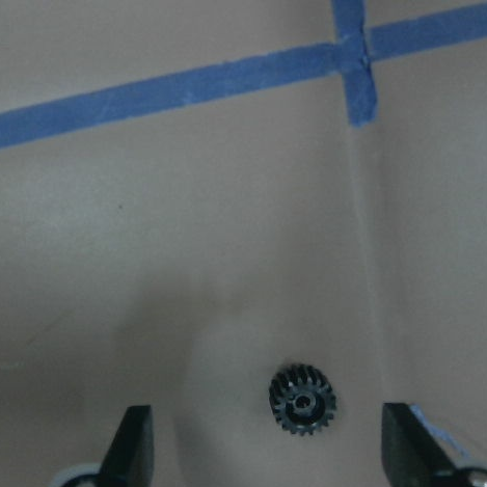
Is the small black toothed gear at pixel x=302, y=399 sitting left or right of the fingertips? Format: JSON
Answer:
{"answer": "right"}
